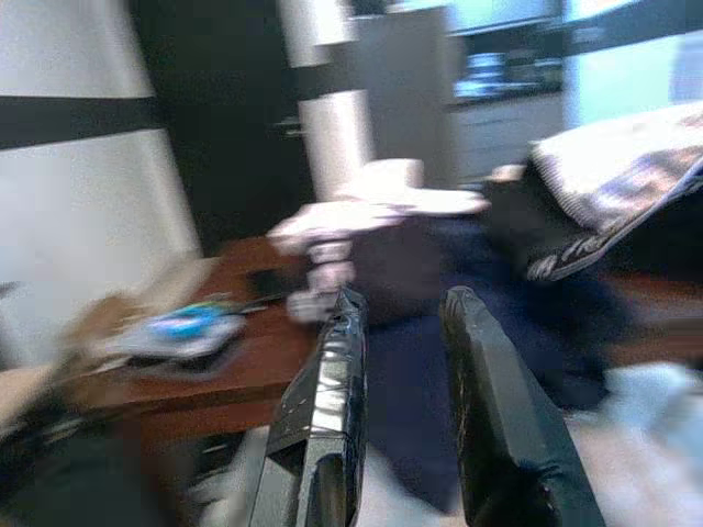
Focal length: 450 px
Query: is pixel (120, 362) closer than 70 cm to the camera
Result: yes
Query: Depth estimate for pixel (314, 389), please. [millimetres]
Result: around 69 mm
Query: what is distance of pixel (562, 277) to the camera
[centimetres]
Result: around 38.3 cm
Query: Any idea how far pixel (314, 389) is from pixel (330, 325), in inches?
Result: around 0.6 in
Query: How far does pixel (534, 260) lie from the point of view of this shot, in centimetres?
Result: around 38.8 cm
